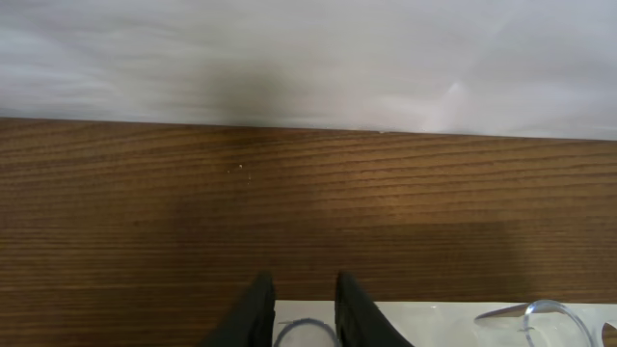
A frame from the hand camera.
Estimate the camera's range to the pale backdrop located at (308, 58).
19.7 cm
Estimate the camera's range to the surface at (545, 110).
24.2 cm
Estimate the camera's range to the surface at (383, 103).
23.5 cm
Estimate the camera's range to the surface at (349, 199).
23.4 cm
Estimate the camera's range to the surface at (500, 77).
21.2 cm
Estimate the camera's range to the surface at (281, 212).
22.6 cm
